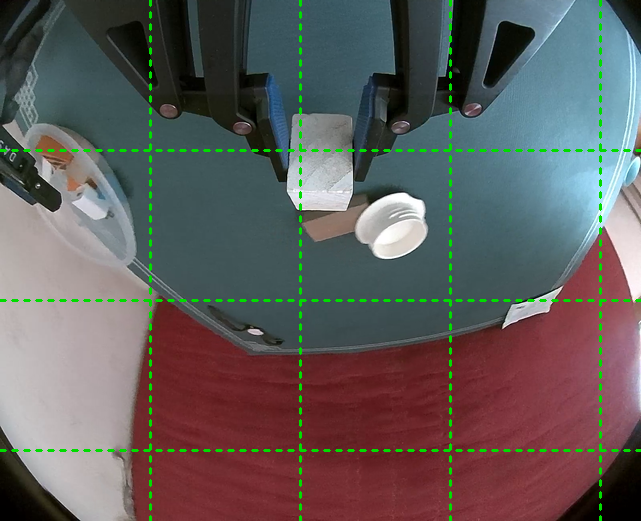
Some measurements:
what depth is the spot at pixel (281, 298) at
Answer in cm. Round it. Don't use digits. thirty-four centimetres
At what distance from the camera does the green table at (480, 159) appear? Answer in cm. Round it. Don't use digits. sixteen centimetres
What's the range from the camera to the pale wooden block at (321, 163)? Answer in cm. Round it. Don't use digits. eleven centimetres
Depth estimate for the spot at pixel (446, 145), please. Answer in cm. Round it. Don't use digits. sixteen centimetres
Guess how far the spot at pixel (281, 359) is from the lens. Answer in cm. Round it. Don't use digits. fifty-six centimetres
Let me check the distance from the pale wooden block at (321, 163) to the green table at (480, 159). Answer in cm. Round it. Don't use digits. fifteen centimetres
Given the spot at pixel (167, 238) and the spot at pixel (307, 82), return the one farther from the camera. the spot at pixel (167, 238)
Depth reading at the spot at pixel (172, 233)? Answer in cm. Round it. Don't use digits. twenty-five centimetres
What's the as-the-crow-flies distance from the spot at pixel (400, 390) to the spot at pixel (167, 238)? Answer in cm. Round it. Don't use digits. fifty-one centimetres
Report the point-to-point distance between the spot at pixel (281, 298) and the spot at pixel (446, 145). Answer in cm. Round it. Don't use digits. twenty-eight centimetres
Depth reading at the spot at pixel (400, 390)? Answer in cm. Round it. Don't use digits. forty-four centimetres
